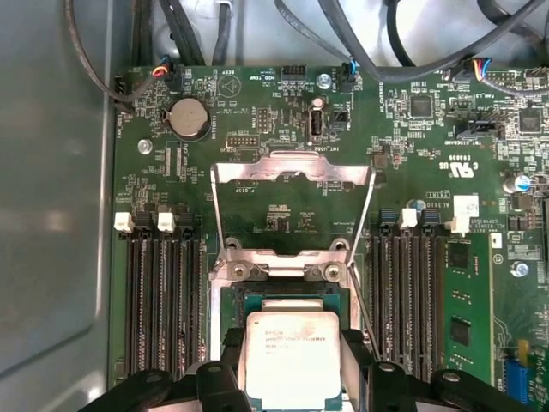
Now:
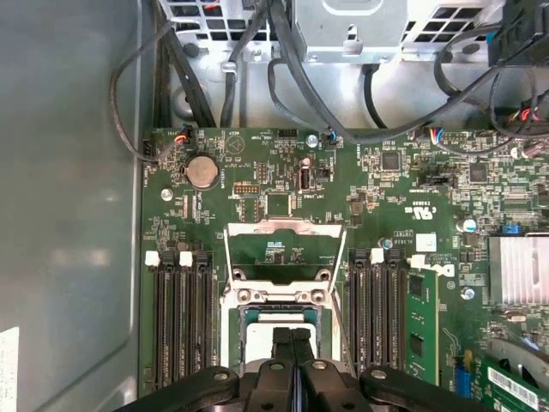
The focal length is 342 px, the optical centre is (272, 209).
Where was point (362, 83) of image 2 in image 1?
[384, 16]
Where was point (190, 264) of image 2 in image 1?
[171, 229]
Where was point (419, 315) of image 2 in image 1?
[463, 293]
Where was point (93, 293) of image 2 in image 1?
[35, 257]
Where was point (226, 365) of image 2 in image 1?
[218, 358]
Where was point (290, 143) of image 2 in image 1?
[297, 85]
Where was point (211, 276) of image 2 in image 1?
[199, 247]
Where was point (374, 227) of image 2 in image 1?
[401, 187]
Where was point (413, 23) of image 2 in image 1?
out of view
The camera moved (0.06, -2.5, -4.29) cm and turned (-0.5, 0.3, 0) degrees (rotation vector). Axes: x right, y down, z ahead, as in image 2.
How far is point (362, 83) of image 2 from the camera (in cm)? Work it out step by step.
In image 1: (384, 16)
Lens distortion: small
With the camera's turn undone = (384, 16) rotated by (0.5, -0.3, 0) degrees = (383, 12)
Disparity in y = 12 - 83 = -71 px
Pixels from centre = 12 - 209 = -197 px
Depth = (focal length * move down - pixels from centre * move ahead) / disparity = (342 * (-2.5) - (-197) * (-4.29)) / (-71) = (-855 - 845.13) / (-71) = -1700.13 / (-71) = 23.9 cm
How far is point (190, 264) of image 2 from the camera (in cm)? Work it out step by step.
In image 1: (171, 229)
Lens distortion: small
With the camera's turn undone = (171, 229) rotated by (0.5, -0.3, 0) degrees = (169, 226)
Disparity in y = 226 - 264 = -38 px
Pixels from centre = 226 - 209 = 17 px
Depth = (focal length * move down - pixels from centre * move ahead) / disparity = (342 * (-2.5) - 17 * (-4.29)) / (-38) = (-855 - (-72.93)) / (-38) = -782.07 / (-38) = 20.6 cm
